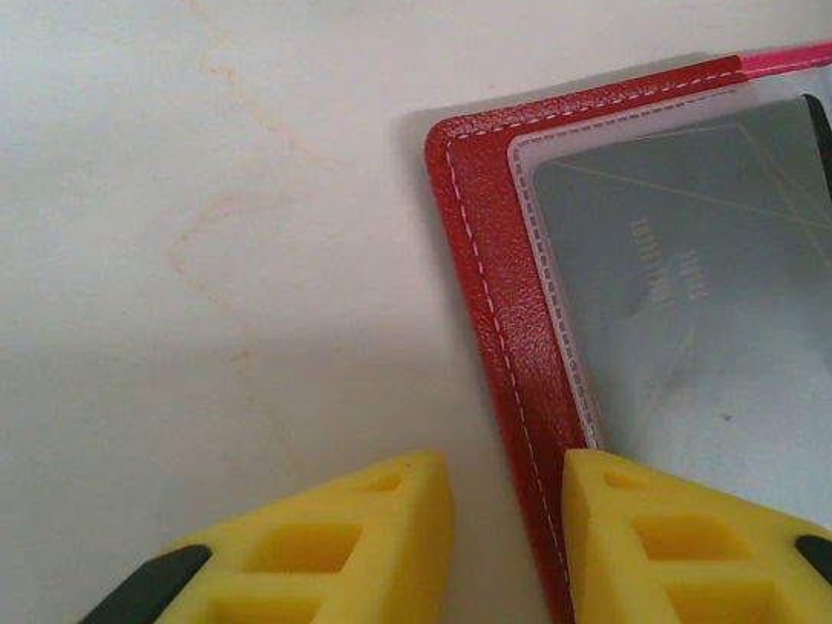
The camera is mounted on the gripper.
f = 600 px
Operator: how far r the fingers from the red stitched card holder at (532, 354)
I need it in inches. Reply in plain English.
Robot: The separation between the fingertips and the red stitched card holder at (532, 354) measures 0.8 in.
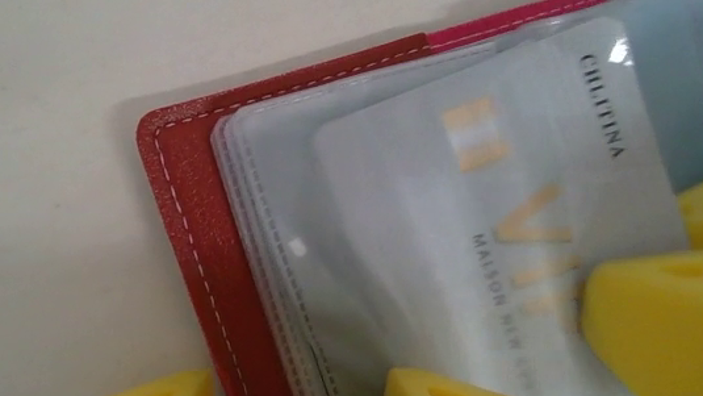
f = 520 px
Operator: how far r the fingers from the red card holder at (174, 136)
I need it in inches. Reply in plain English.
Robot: The separation between the fingertips and the red card holder at (174, 136) measures 2.1 in.
